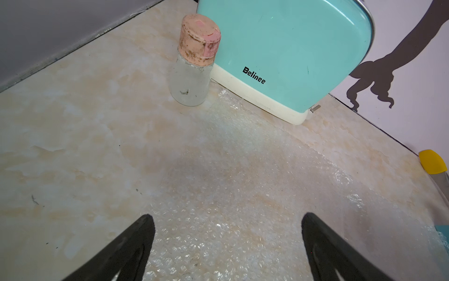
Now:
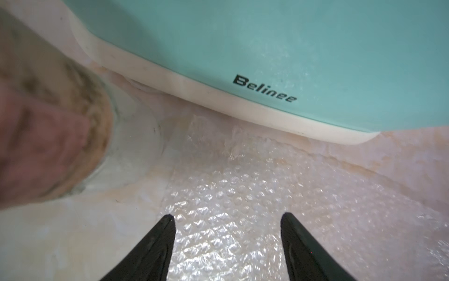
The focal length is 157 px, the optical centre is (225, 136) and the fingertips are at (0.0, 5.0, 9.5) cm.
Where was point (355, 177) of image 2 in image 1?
[297, 145]
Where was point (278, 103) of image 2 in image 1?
[258, 84]
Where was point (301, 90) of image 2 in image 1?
[268, 76]
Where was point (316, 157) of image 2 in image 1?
[278, 129]
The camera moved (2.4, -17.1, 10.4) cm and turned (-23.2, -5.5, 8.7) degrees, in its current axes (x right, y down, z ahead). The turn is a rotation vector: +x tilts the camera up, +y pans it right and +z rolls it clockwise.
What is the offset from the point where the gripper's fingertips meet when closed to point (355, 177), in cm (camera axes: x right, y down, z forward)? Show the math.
Match in image 1: (297, 145)
Lens distortion: small
Without the rotation = (297, 145) rotated by (23.2, 5.5, -8.7) degrees = (318, 64)
Disparity in y = 64 - 177 = -113 px
Pixels from centre = 64 - 136 = -72 px
Depth = (focal length * move down - pixels from centre * move ahead) / disparity = (157 * (-17.1) - (-72) * 10.4) / (-113) = (-2684.7 - (-748.8)) / (-113) = -1935.9 / (-113) = 17.1 cm
Right of the camera ≈ 14.2 cm
Down from the camera ≈ 4.2 cm
From the fingertips = (right, down, depth) - fingertips = (14.2, 4.2, 17.1) - (0.0, 5.0, 9.5) = (14.2, -0.8, 7.6) cm
Would the fingertips close on that exact spot? no
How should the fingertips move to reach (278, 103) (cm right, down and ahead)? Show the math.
Match in image 1: (258, 84)
Lens distortion: small, but non-square pixels can throw off triangulation
Depth by eye ≈ 10.5 cm
Right of the camera = (x - centre x) * depth / focal length = (278 - 225) * 10.5 / 157 = 3.5 cm
Down from the camera = (y - centre y) * depth / focal length = (103 - 136) * 10.5 / 157 = -2.2 cm
From the fingertips = (right, down, depth) - fingertips = (3.5, -2.2, 10.5) - (0.0, 5.0, 9.5) = (3.5, -7.2, 1.0) cm
Would the fingertips close on that exact spot? no
